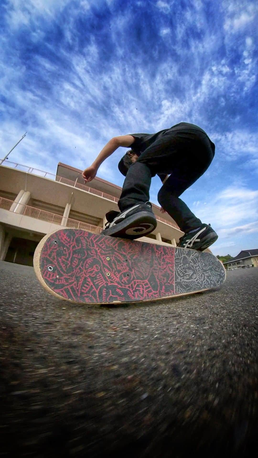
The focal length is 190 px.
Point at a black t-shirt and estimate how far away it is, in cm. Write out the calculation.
Pixel: (153, 137)
Endpoints: (129, 147), (203, 130)
Size in pixels = √((203 − 129)² + (147 − 130)²) = 76 px
Actual size ≈ 47.1 cm
Distance from the camera = focal length × actual size ÷ size in pixels = 190 × 47.1 ÷ 76 = 117.8 cm
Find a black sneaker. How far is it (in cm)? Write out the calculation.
Pixel: (131, 222)
Endpoints: (101, 232), (154, 216)
Size in pixels = √((154 − 101)² + (232 − 216)²) = 55 px
Actual size ≈ 26.1 cm
Distance from the camera = focal length × actual size ÷ size in pixels = 190 × 26.1 ÷ 55 = 90.2 cm
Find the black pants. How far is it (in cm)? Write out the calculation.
Pixel: (175, 163)
Endpoints: (122, 210), (199, 131)
Size in pixels = √((199 − 122)² + (210 − 131)²) = 110 px
Actual size ≈ 61.7 cm
Distance from the camera = focal length × actual size ÷ size in pixels = 190 × 61.7 ÷ 110 = 106.6 cm
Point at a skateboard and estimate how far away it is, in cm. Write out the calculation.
Pixel: (120, 268)
Endpoints: (33, 263), (225, 275)
Size in pixels = √((225 − 33)² + (275 − 263)²) = 192 px
Actual size ≈ 85.1 cm
Distance from the camera = focal length × actual size ÷ size in pixels = 190 × 85.1 ÷ 192 = 84.2 cm
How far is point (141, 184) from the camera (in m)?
1.00
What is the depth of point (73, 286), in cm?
75.8
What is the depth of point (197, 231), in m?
1.15
